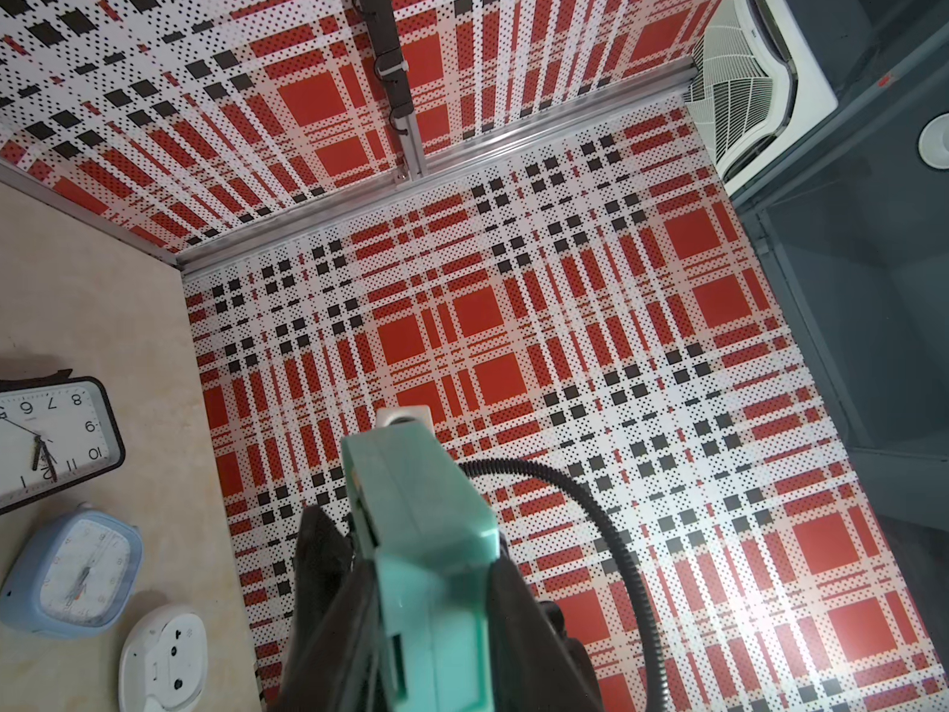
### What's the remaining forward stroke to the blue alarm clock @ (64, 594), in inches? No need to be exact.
6 in.

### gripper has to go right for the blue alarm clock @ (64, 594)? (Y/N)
N.

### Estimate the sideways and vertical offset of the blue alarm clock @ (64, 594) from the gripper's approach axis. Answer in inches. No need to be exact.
13 in left, 10 in down.

